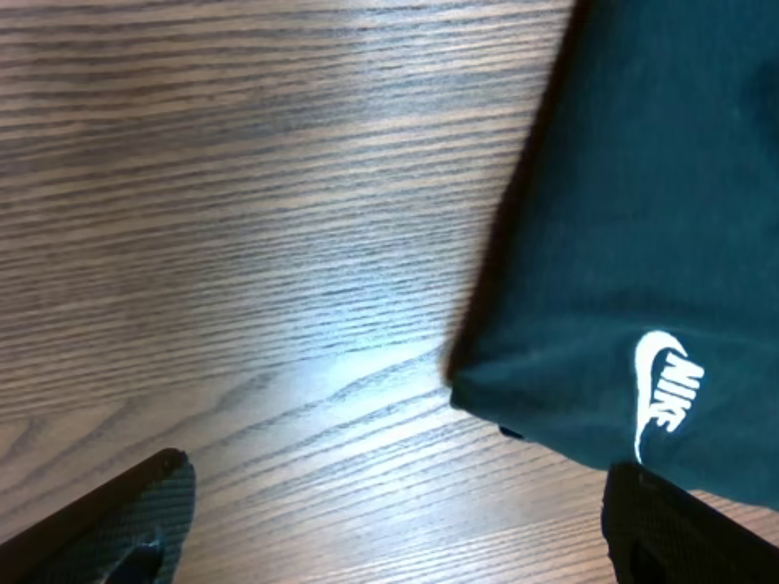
Relative to my fingers, the garment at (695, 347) is on my right.
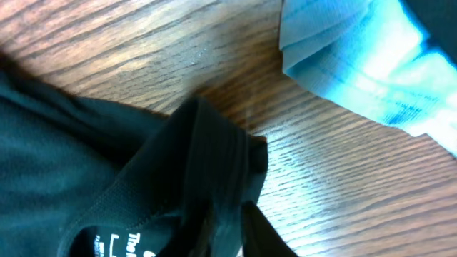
Relative to my fingers, the garment at (81, 178) is on my left.
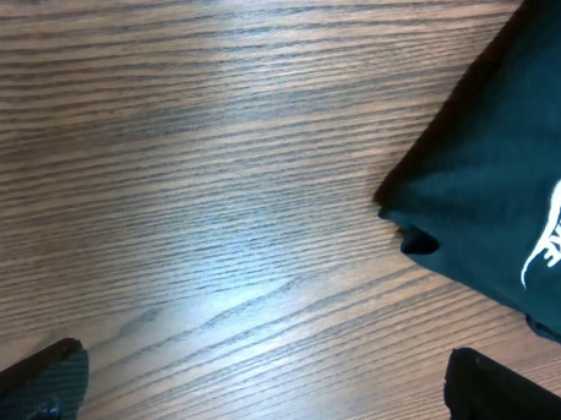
Relative to my fingers, the garment at (519, 196) is on my right.
